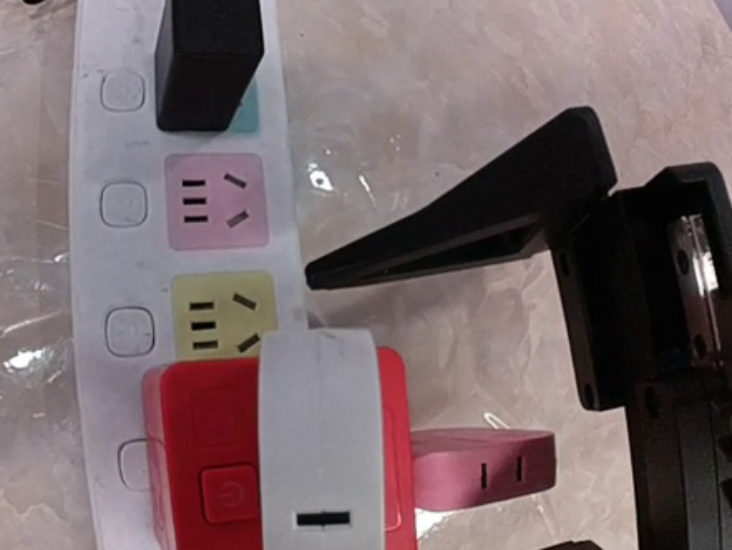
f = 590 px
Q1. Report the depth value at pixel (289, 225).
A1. 20.0 centimetres

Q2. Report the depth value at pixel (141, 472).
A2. 16.7 centimetres

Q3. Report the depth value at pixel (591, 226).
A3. 14.1 centimetres

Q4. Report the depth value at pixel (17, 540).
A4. 16.7 centimetres

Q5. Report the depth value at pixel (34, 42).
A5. 20.3 centimetres

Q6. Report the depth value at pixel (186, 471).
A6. 12.4 centimetres

